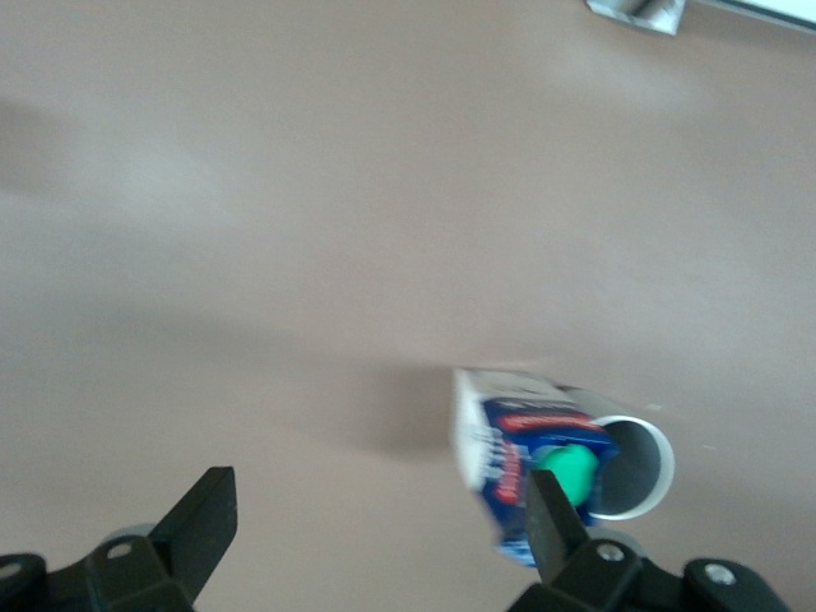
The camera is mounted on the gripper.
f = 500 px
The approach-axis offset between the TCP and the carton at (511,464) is 126 mm.
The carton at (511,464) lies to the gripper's right.
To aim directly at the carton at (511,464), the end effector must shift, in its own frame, down.
